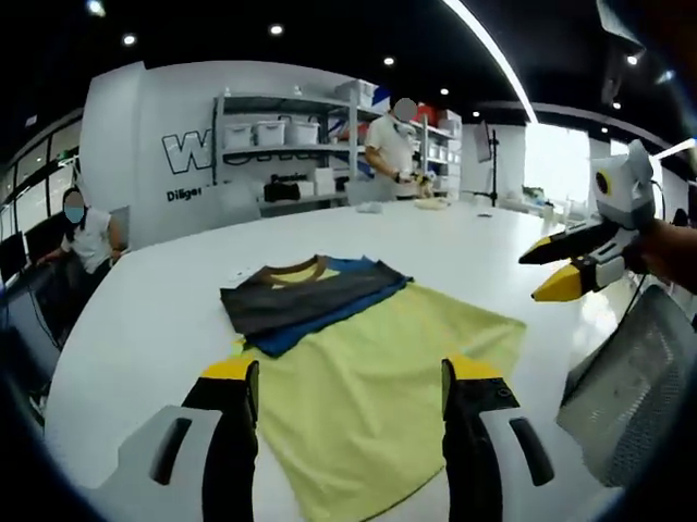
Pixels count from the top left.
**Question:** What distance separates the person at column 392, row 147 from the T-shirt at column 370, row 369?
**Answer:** about 1.69m

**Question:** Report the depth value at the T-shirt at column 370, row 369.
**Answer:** about 0.24m

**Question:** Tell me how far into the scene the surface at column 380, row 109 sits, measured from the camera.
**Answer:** about 3.24m

